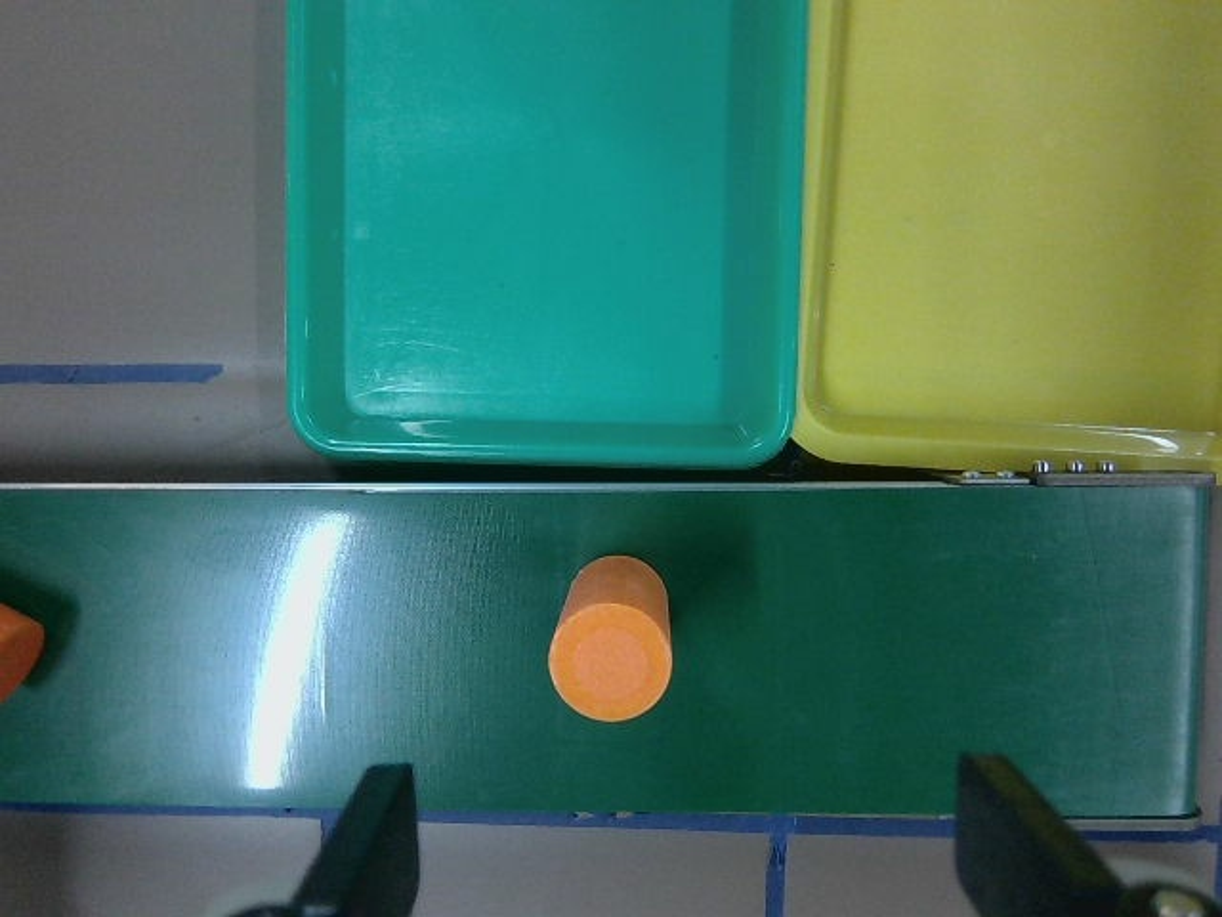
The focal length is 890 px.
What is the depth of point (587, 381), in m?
0.46
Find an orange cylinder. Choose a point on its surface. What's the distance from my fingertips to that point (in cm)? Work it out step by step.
Where the fingertips would meet: at (680, 778), depth ~ 16.0 cm
Orange cylinder: at (608, 660), depth ~ 30.8 cm
Ahead = object depth - fingertip depth = 30.8 - 16.0 = 14.8 cm
Right of the fingertips ~ -1.4 cm
Down from the fingertips ~ 1.2 cm
Distance = sqrt(ahead**2 + right**2 + down**2) = sqrt(14.8**2 + (-1.4)**2 + 1.2**2) = 14.9 cm
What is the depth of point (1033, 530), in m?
0.39
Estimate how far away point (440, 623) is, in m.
0.40
